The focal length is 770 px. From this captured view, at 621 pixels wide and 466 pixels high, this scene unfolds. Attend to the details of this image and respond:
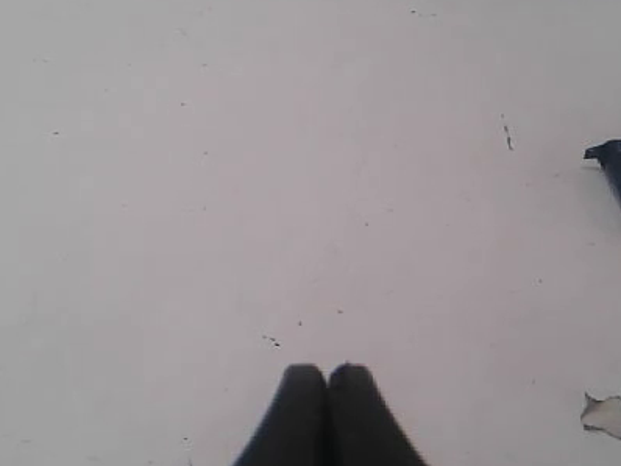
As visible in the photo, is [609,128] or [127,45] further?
[127,45]

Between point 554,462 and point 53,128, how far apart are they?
1.075 ft

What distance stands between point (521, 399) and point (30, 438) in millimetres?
189

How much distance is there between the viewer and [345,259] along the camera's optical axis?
37.2 cm

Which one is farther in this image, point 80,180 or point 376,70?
point 376,70

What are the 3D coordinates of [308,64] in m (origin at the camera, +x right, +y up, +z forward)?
(-0.002, 0.116, 0.526)

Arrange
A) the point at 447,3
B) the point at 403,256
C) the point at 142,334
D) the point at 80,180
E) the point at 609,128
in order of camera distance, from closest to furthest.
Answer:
the point at 142,334 → the point at 403,256 → the point at 80,180 → the point at 609,128 → the point at 447,3

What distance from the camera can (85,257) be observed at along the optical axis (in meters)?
0.366

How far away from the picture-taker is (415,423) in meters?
0.298

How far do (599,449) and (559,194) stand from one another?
0.166m

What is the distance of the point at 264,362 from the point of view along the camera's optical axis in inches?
12.56

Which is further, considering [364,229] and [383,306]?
[364,229]

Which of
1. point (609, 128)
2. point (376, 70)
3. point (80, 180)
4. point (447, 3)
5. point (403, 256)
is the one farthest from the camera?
point (447, 3)

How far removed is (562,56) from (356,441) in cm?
50.8

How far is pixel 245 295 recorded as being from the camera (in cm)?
35.0

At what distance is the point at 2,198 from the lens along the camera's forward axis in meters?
0.399

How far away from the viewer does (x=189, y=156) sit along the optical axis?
43.6 centimetres

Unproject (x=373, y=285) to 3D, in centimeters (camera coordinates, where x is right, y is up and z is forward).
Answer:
(2.9, -2.5, 35.8)

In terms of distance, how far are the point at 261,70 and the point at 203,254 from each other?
0.628 feet

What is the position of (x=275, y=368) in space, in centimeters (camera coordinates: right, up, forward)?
(-1.4, -5.6, 31.6)

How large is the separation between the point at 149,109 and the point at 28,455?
24.8cm

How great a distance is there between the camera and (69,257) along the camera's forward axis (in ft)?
1.199

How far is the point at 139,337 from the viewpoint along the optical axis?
32.7 cm
